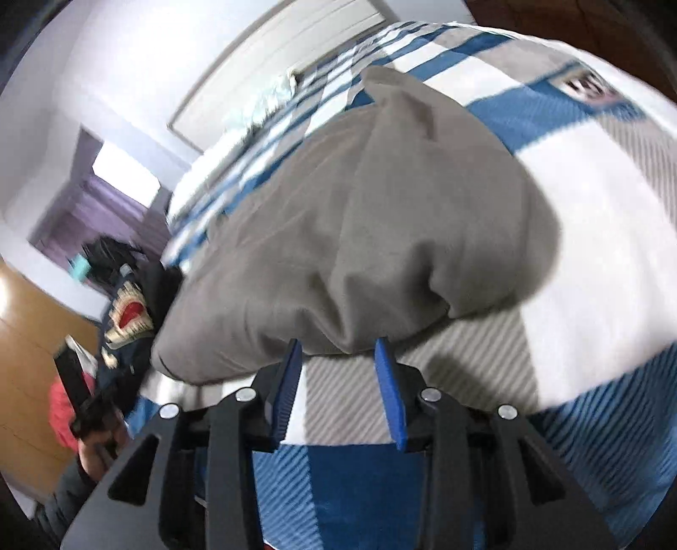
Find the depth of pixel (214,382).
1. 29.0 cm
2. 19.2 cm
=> 1. 29.0 cm
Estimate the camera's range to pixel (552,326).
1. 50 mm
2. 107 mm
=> 2. 107 mm
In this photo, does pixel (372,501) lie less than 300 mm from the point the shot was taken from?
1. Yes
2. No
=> 1. Yes
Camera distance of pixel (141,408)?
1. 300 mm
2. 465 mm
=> 2. 465 mm
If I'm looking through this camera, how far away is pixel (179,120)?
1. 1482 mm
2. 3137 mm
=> 1. 1482 mm
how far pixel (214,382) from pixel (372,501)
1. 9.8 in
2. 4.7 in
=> 1. 9.8 in
